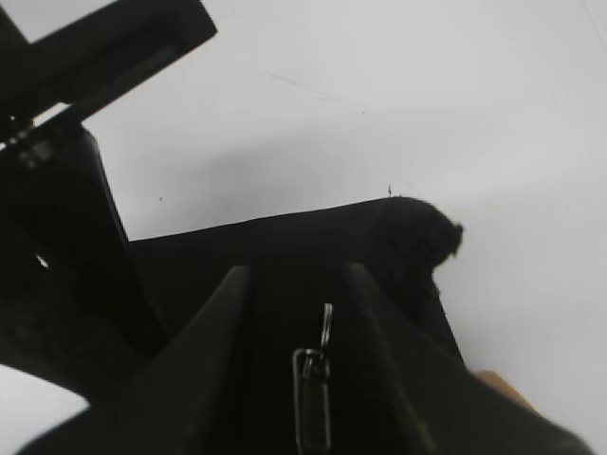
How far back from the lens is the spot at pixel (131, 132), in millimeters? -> 290 mm
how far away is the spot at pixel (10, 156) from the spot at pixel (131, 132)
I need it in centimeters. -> 19.6 cm
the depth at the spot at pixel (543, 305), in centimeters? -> 29.4 cm
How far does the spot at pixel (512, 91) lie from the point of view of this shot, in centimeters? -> 31.9 cm
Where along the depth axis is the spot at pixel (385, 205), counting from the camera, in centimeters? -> 29.3 cm
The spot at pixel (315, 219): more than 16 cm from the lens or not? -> Yes
